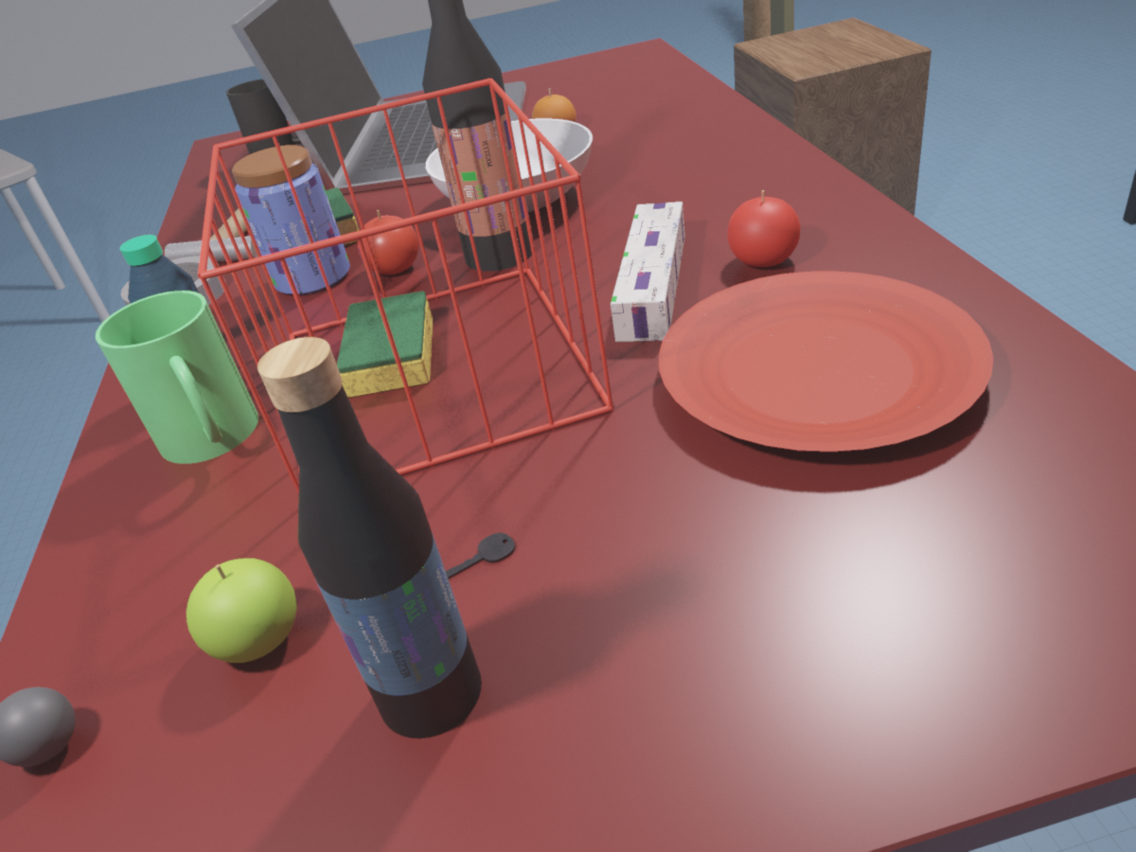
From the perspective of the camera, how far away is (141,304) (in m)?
0.703

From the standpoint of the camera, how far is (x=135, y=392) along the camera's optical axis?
67.0 centimetres

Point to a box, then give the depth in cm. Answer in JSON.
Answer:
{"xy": [648, 274], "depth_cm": 76.5}

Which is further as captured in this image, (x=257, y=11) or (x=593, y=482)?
(x=257, y=11)

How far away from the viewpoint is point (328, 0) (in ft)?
4.299

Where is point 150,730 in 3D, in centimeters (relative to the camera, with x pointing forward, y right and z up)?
(50.4, -24.4, -17.7)

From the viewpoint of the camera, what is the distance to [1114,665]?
446 mm

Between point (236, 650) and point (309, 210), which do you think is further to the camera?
point (309, 210)

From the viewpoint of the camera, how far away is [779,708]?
0.455m

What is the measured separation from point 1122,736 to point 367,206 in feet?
3.133

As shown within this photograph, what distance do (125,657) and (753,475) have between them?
428 millimetres

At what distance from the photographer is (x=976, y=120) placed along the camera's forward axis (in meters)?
2.722

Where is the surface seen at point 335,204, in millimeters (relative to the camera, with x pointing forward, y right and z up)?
(1018, -274, 261)

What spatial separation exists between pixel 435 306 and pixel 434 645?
0.485 metres

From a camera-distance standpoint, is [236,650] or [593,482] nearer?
[236,650]

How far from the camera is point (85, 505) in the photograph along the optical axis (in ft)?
2.250

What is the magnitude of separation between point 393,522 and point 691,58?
3.727 meters

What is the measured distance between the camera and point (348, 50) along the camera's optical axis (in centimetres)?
132.9

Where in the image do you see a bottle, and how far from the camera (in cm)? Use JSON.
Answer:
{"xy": [371, 551], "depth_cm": 38.9}
